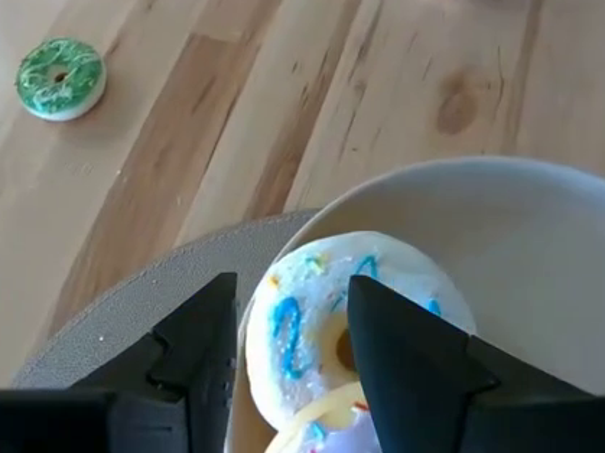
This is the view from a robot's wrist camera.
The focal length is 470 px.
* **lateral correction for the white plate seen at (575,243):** right 11.9 cm
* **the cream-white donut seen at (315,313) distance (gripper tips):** 5.0 cm
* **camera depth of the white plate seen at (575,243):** 18.9 cm
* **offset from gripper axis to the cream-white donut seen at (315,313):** right 0.9 cm / down 2.8 cm
